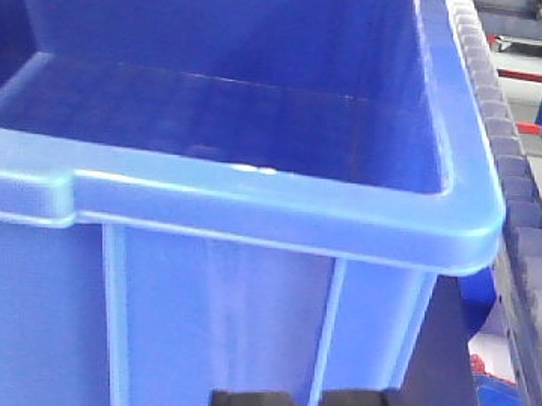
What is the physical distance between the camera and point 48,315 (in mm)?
243

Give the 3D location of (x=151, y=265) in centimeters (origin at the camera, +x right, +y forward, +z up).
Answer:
(-3.6, 22.7, -1.9)

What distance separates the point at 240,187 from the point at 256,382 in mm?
85

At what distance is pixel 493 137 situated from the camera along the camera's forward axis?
654mm

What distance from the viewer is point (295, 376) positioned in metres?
0.250

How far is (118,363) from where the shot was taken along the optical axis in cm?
24.6

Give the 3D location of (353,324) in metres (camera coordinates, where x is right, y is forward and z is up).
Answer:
(0.026, 0.234, -0.039)

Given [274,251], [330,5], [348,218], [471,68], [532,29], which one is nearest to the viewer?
[348,218]

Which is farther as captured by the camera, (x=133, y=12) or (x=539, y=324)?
(x=133, y=12)

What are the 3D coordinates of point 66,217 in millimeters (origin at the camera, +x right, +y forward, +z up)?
(-55, 204, -4)

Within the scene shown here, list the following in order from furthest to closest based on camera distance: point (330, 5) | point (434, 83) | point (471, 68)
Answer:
1. point (471, 68)
2. point (330, 5)
3. point (434, 83)

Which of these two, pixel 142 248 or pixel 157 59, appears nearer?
pixel 142 248

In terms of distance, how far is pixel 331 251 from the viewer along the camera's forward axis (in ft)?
0.671

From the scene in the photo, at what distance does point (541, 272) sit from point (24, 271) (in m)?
0.367

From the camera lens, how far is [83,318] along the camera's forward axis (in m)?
0.243

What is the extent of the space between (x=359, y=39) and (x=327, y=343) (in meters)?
0.441

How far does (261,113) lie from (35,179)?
1.411 feet

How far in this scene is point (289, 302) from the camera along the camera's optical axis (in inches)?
9.10

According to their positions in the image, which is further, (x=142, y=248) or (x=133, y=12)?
(x=133, y=12)

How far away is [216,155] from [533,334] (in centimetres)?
25.7

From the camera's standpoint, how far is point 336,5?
0.625 m

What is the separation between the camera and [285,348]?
24.3cm

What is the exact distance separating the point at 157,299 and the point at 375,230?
7.7 cm
